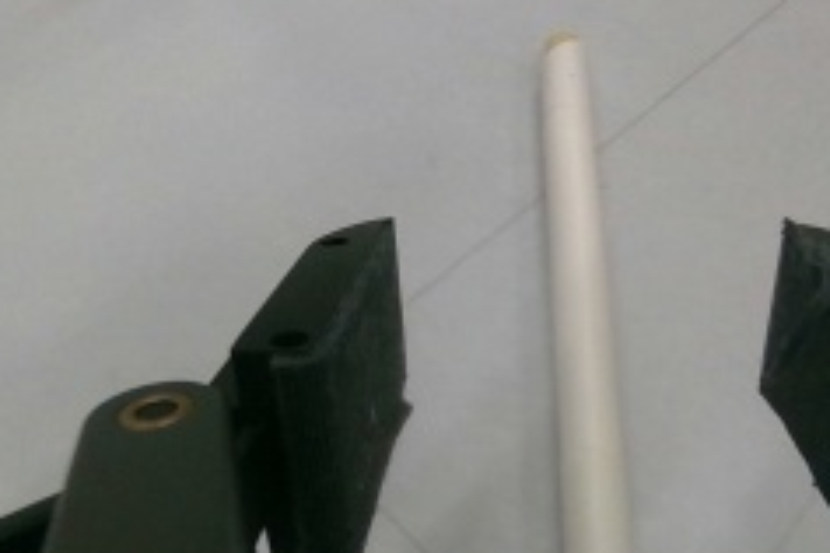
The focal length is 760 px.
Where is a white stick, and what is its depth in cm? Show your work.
Location: (583, 337)
Edge pixels: (556, 329), (612, 326)
Apparent size = √((612 − 556)² + (329 − 326)²) = 56 px
Physical size ≈ 1.2 cm
Distance from the camera = focal length × physical size ÷ apparent size = 760 × 1.2 ÷ 56 = 16.3 cm
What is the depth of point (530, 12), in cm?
21.6
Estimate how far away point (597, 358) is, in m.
0.161
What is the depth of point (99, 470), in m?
0.066
